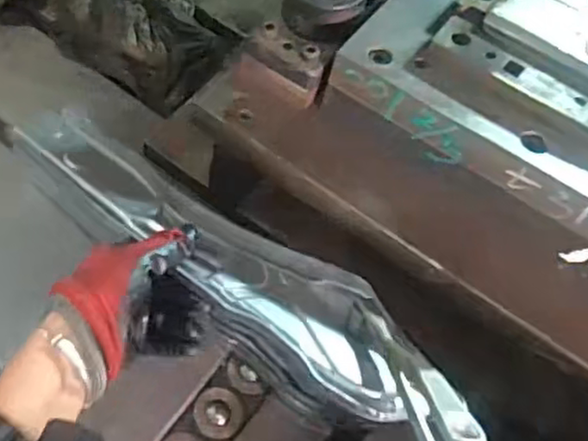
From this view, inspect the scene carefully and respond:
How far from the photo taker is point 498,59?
556 millimetres

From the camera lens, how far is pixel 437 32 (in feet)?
1.87

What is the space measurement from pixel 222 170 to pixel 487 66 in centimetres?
26.4

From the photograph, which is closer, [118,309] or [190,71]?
[118,309]

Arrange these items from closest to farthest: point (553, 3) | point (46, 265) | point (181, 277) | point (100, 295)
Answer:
1. point (100, 295)
2. point (181, 277)
3. point (553, 3)
4. point (46, 265)

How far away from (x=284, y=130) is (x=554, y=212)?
0.23 metres

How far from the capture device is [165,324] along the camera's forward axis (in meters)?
0.53

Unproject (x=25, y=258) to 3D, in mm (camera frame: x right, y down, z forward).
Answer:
(-283, 40, 687)

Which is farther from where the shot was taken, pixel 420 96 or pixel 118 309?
pixel 420 96

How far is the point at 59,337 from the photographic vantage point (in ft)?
1.43

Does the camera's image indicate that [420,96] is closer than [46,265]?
Yes

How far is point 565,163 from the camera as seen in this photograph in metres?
0.53

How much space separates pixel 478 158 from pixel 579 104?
0.278 feet

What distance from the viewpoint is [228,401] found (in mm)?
634

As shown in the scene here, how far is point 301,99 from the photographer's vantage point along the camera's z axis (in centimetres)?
60.7

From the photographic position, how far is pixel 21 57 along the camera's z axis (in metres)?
0.77

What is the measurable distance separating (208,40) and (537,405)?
50.3 centimetres

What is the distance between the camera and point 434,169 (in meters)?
0.58

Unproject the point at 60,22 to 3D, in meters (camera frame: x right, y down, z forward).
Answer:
(-0.301, -0.254, 0.809)

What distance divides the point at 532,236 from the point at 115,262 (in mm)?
333

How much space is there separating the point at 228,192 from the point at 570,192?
0.30 meters

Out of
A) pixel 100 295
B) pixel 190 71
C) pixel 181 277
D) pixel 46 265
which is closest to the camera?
pixel 100 295

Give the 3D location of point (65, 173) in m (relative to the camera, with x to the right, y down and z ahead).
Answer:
(-0.203, -0.041, 0.575)
